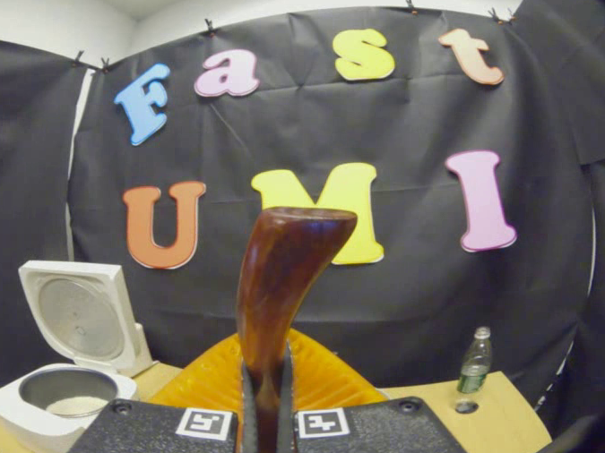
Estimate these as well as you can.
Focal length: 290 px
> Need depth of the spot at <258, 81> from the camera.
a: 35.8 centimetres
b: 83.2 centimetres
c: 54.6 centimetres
b: 83.2 centimetres
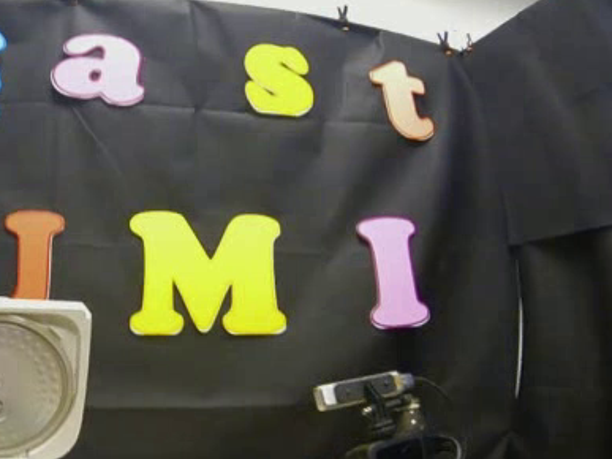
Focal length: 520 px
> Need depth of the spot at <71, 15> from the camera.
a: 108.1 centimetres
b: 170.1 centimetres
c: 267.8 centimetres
a: 108.1 centimetres
